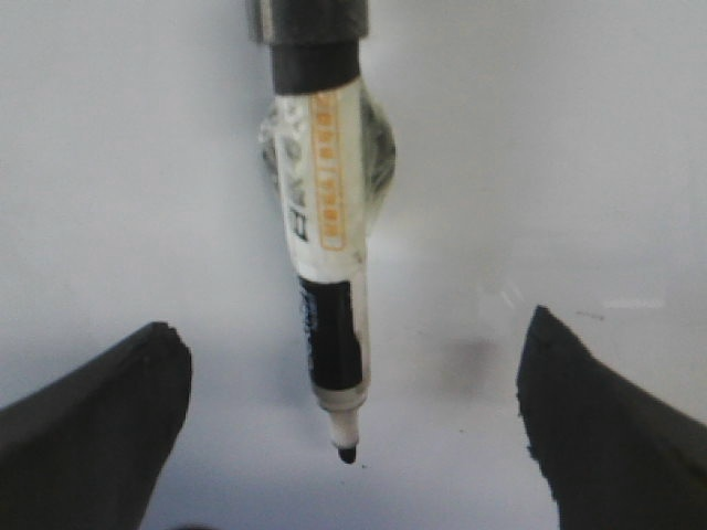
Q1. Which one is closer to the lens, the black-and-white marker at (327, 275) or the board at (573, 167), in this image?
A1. black-and-white marker

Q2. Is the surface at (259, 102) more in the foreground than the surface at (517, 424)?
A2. Yes

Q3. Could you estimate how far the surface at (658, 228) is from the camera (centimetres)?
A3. 13.6

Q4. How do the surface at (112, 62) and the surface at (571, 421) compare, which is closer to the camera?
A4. surface at (571, 421)

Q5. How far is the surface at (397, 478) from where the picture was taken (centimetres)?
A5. 17.9

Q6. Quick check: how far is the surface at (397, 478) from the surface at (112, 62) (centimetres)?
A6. 14.8

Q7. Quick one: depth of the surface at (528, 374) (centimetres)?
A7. 11.1

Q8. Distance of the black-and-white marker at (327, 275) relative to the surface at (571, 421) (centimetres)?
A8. 5.1

